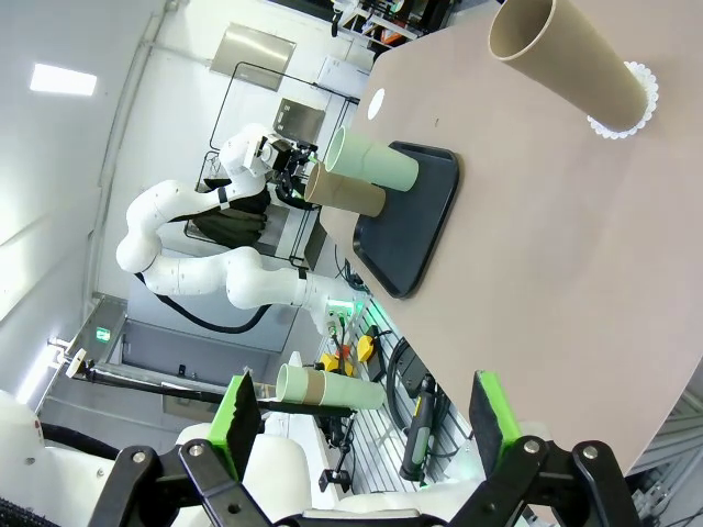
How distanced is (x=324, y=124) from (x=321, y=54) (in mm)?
841

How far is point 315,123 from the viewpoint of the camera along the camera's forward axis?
4.33 metres

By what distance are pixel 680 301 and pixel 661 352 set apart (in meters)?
0.04

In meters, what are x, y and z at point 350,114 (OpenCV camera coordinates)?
(-0.019, -1.875, 4.376)

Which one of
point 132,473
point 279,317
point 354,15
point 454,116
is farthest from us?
point 279,317

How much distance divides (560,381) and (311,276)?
2.963 feet

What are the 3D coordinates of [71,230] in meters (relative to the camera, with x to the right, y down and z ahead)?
(-2.819, -0.459, 3.276)

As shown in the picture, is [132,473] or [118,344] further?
[118,344]

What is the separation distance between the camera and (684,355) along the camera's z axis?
0.23 m

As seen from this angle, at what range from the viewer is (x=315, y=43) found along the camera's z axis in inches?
156.14

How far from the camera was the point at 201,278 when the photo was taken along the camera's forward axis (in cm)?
107.5

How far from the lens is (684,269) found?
9.57 inches

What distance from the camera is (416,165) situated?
72.1cm

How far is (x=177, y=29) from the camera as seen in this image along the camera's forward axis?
3495 millimetres

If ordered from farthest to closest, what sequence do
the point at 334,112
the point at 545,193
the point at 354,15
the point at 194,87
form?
the point at 334,112 → the point at 194,87 → the point at 354,15 → the point at 545,193

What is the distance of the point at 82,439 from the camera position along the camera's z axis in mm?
341

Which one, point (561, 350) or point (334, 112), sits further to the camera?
point (334, 112)

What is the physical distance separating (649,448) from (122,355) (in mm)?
5436

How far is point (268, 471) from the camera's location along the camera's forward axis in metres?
0.42

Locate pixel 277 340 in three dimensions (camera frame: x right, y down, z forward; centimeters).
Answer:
(-93.7, 81.3, 484.7)

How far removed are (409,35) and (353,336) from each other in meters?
2.89

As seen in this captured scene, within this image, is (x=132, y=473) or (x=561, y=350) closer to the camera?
(x=132, y=473)

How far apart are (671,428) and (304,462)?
16.40 inches
